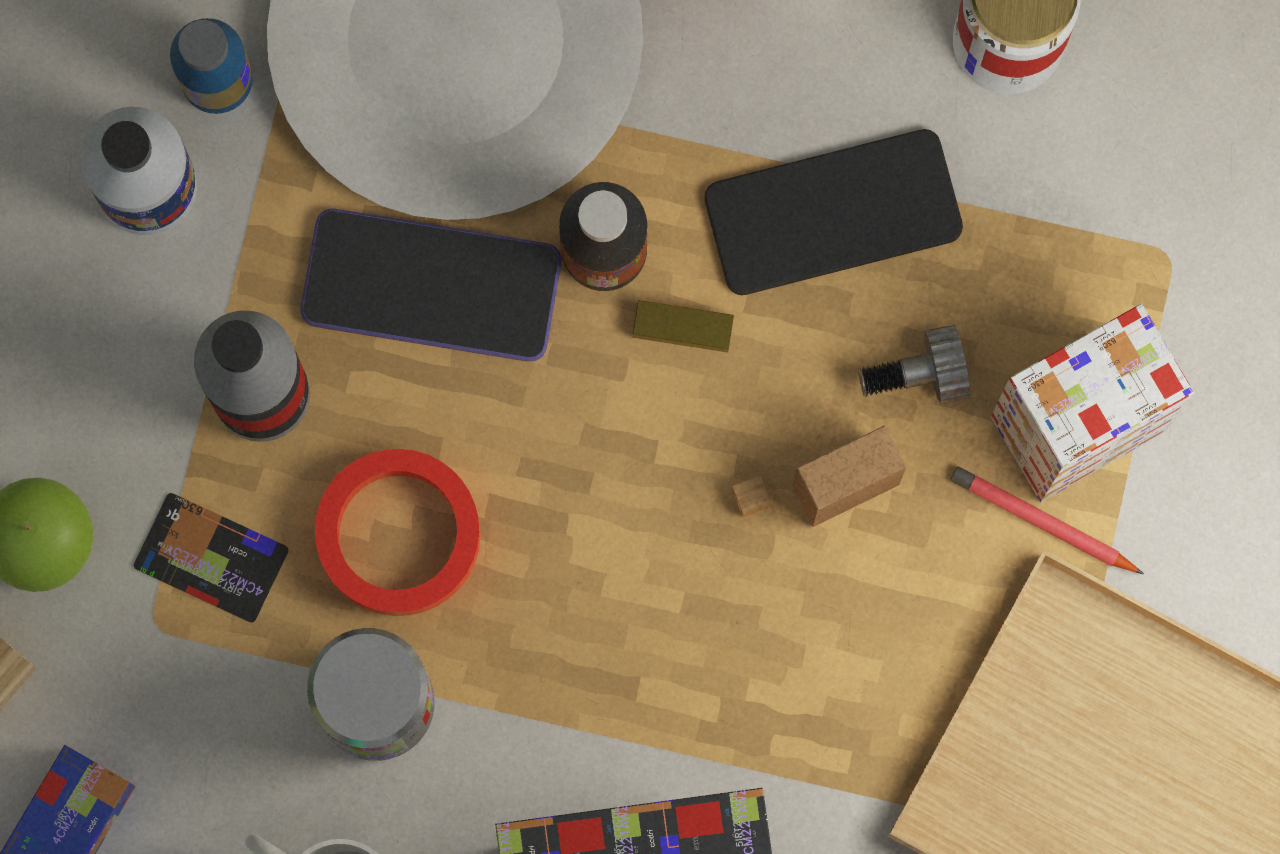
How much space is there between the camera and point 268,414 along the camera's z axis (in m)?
3.05

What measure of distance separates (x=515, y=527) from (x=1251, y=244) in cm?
50.7

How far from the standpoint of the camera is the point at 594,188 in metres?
3.08

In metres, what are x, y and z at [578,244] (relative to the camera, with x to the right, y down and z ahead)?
(-0.038, -0.114, 3.074)

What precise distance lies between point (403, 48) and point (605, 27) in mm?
131

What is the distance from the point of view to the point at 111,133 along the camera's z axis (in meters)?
3.04

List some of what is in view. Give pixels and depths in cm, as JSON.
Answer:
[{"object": "cube", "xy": [751, 496], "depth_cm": 312.6}, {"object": "phone", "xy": [431, 285], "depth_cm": 315.7}]

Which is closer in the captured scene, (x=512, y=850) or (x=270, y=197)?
(x=512, y=850)

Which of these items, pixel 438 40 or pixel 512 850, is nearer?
pixel 512 850

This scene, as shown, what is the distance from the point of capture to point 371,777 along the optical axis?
3.12 metres

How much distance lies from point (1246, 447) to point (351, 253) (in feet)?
1.92

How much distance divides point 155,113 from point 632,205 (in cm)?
30.5

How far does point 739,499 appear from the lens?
3126 millimetres

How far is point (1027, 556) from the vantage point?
10.301 ft

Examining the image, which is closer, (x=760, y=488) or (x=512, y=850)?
(x=512, y=850)

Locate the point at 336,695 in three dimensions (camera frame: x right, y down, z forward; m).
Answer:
(-0.186, 0.164, 3.017)

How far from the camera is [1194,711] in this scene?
3122mm

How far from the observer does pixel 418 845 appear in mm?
3114
